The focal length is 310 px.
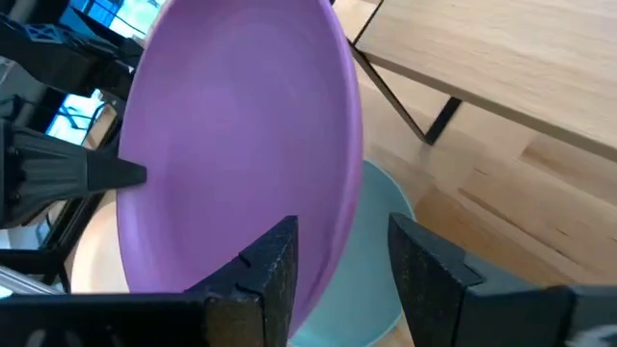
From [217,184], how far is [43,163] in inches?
4.14

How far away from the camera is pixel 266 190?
0.526ft

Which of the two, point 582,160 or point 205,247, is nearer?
point 205,247

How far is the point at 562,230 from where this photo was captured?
22.2 centimetres

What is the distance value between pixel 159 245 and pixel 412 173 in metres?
0.215

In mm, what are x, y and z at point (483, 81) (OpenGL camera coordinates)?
(72, 40, -133)

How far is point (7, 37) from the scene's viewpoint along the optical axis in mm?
375

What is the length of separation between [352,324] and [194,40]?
259mm

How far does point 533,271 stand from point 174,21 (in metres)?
0.302

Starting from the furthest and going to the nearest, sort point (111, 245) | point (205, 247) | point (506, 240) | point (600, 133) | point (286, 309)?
point (111, 245)
point (506, 240)
point (205, 247)
point (600, 133)
point (286, 309)

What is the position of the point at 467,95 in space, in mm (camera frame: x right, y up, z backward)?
(69, 35, -140)

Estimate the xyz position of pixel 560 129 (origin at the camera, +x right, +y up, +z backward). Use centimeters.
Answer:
(9.2, 1.7, -11.6)

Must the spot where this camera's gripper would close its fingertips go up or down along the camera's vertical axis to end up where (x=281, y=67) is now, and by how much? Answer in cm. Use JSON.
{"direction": "up", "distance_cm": 7.1}

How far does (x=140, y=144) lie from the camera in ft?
0.735

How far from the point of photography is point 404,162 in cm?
29.4

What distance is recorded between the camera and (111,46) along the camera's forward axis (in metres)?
0.487

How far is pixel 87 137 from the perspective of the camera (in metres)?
0.667

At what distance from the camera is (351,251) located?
29.9cm

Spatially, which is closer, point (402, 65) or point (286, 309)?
point (286, 309)

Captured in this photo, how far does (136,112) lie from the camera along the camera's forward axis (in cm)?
22.3

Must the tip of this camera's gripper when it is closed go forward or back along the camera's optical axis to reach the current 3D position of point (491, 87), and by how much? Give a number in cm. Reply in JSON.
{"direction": "forward", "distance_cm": 2.2}

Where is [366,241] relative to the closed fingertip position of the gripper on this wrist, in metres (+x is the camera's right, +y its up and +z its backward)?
(0.039, -0.044, -0.183)

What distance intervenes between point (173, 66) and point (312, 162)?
0.455ft

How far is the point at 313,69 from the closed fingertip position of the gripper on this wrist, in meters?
0.070

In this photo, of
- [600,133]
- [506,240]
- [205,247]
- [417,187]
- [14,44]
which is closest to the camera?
[600,133]

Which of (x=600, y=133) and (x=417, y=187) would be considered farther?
(x=417, y=187)

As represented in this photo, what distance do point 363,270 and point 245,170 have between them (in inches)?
6.61
